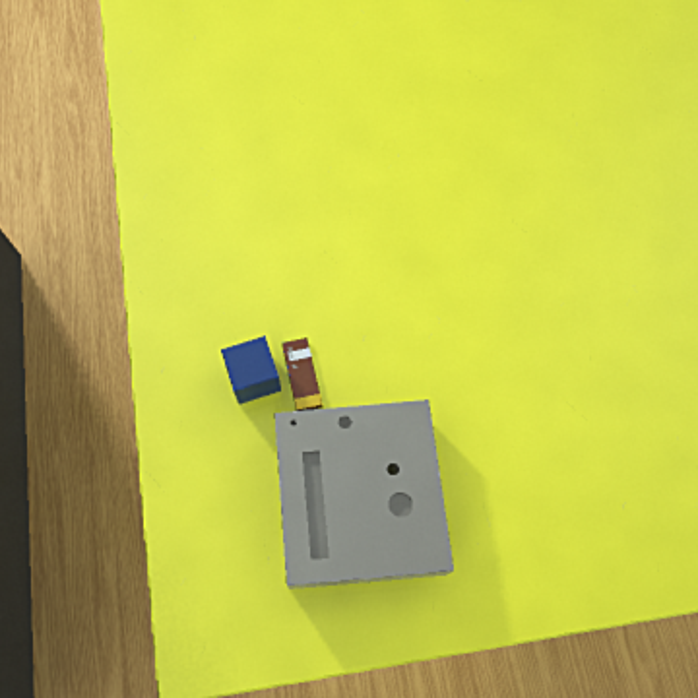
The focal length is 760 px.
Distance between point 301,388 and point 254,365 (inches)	2.2
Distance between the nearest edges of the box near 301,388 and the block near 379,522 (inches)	0.4
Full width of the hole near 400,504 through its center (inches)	0.8
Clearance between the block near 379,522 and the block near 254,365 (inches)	1.3
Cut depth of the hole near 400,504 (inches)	0.3
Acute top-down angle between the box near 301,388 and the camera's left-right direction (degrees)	77
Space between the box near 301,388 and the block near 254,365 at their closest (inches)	0.4
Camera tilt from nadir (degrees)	21
